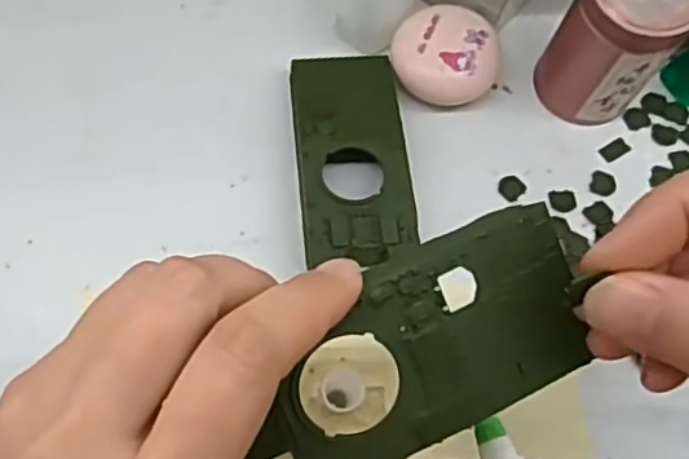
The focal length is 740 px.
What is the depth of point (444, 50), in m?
0.325
